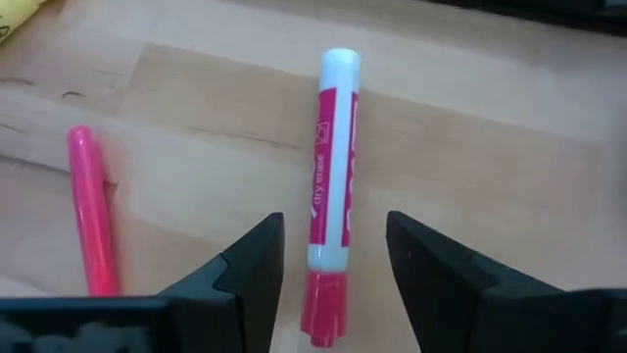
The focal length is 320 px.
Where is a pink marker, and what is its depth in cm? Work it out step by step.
Position in the image: (329, 186)
Opposite edges: (311, 197), (350, 199)
Size in pixels = sqrt((350 - 311)^2 + (199 - 197)^2) = 39 px
Actual size ≈ 1.6 cm
Depth = focal length * actual size / size in pixels = 320 * 1.6 / 39 = 13.1 cm
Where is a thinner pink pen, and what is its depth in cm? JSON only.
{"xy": [90, 208], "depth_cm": 14.3}
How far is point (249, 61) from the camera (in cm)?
16.0
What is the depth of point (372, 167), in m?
0.14
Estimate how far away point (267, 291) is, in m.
0.08
